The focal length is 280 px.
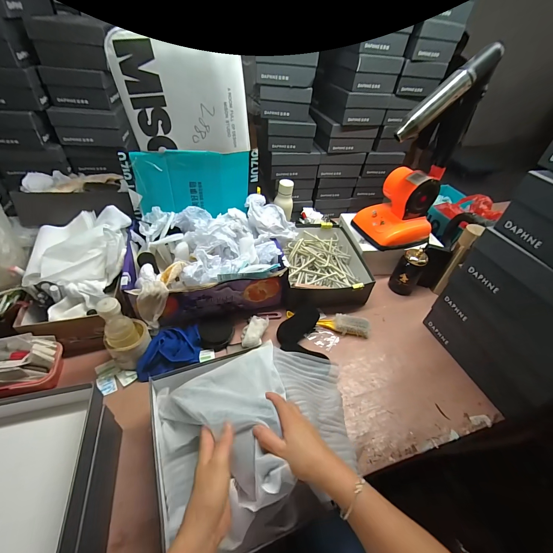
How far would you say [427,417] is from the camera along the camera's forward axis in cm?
61.5

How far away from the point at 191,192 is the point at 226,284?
0.305 metres

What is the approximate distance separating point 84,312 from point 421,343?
0.856m

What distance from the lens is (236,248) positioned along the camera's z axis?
750 millimetres

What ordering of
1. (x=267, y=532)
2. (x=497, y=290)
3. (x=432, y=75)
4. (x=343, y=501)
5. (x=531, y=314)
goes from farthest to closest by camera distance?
(x=432, y=75) > (x=497, y=290) > (x=531, y=314) > (x=267, y=532) > (x=343, y=501)

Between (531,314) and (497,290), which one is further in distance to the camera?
(497,290)

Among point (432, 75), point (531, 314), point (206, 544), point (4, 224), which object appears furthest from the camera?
point (432, 75)

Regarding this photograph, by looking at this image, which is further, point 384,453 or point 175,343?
point 175,343

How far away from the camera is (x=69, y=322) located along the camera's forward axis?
2.063ft

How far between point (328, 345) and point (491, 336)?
0.358m

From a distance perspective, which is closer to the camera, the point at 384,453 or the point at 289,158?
the point at 384,453

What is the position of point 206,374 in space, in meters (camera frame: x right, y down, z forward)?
(-0.137, 0.190, 0.542)

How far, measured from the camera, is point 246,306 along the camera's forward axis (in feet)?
2.555

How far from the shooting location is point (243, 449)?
40.6 cm

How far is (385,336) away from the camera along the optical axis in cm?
77.3

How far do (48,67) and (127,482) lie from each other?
1.021m

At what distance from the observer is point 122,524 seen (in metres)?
0.464

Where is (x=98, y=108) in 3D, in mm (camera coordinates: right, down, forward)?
(-523, -494, 818)

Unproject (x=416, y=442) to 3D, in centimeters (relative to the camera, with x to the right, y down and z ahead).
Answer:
(29.0, 34.4, 57.7)

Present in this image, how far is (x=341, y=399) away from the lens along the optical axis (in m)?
0.611

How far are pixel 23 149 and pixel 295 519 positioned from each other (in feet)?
3.736

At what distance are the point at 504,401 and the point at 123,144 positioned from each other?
49.22 inches

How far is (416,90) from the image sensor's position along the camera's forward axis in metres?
0.913
